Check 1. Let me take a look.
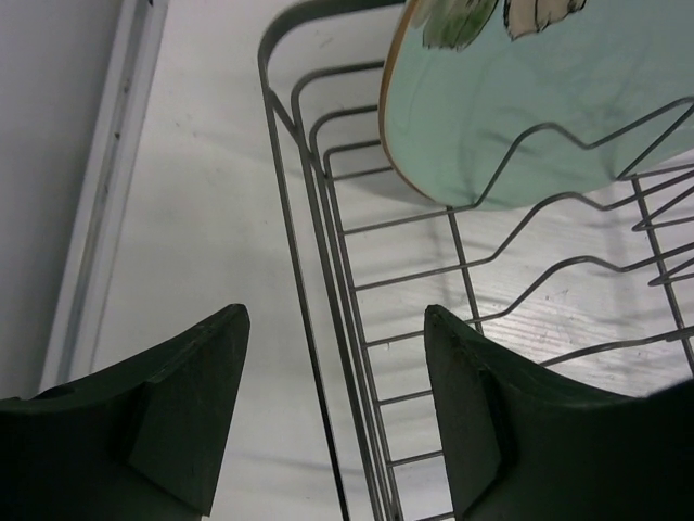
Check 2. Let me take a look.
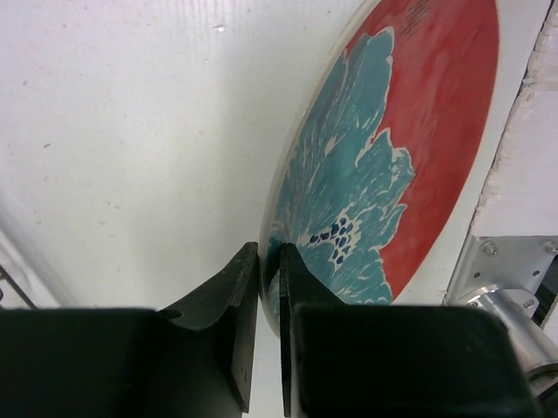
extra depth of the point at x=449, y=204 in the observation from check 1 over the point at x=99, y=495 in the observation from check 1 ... 0.173 m.
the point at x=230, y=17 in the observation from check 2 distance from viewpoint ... 0.196 m.
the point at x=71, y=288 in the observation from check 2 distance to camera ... 0.269 m.
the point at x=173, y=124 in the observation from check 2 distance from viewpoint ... 0.220 m.
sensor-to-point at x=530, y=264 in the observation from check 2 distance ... 0.300 m.
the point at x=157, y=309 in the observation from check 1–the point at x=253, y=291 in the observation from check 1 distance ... 0.057 m.
